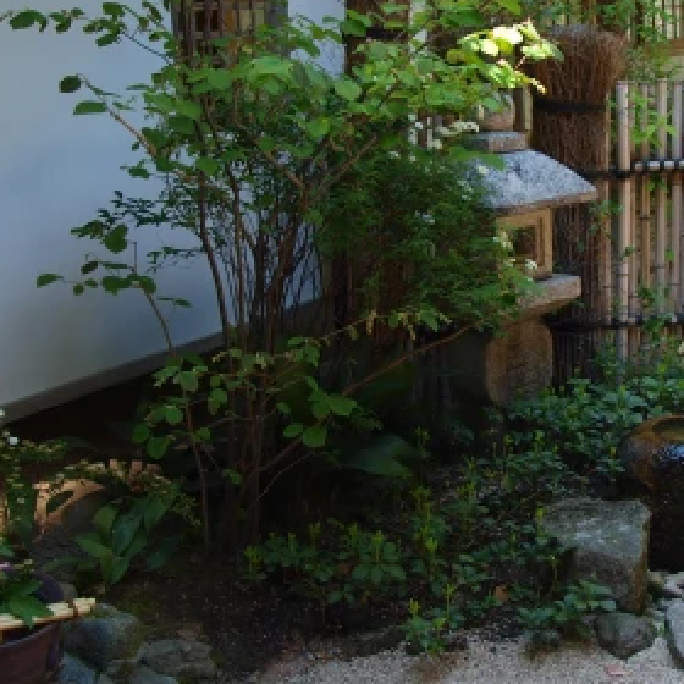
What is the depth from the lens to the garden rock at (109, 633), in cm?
428.5
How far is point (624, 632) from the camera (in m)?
4.67
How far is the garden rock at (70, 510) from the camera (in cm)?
519.3
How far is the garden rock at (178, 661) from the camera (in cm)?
440.6
